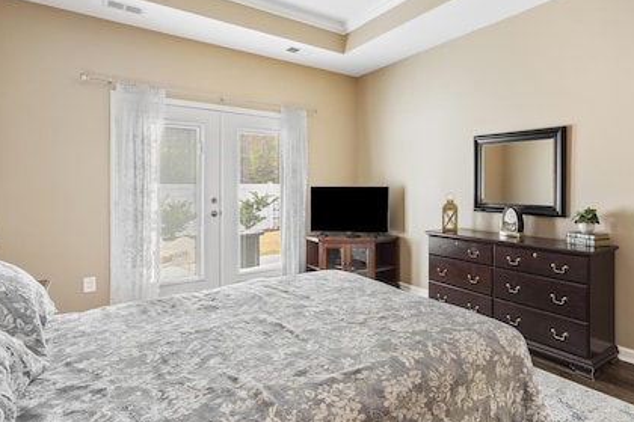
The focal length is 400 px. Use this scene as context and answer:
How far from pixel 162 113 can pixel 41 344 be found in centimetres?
280

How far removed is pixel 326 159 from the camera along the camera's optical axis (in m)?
5.12

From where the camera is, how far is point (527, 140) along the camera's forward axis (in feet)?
10.6

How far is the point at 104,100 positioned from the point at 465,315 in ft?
11.9

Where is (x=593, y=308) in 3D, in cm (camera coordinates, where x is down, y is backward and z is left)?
(66, -250, -187)

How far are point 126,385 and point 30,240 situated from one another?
2912 millimetres

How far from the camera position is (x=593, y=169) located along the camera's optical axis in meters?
2.78

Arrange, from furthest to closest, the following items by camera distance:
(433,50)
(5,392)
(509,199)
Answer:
(433,50), (509,199), (5,392)

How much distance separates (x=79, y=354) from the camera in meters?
1.66

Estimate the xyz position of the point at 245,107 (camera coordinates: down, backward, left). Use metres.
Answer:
(-1.14, -4.55, 0.74)

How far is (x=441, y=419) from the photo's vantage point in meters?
1.34

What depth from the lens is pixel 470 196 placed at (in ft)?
12.5

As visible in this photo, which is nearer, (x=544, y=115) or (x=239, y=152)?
(x=544, y=115)

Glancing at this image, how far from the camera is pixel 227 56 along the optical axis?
442 centimetres

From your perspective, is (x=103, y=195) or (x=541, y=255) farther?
(x=103, y=195)

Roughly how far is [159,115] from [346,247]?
2.28m

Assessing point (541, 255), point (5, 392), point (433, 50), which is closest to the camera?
point (5, 392)

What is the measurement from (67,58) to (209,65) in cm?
117

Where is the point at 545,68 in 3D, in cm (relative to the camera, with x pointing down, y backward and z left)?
(-119, -307, -191)

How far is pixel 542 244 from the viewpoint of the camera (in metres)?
2.75

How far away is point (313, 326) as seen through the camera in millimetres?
1797

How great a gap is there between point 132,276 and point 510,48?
399 centimetres

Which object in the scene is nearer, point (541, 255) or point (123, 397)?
point (123, 397)
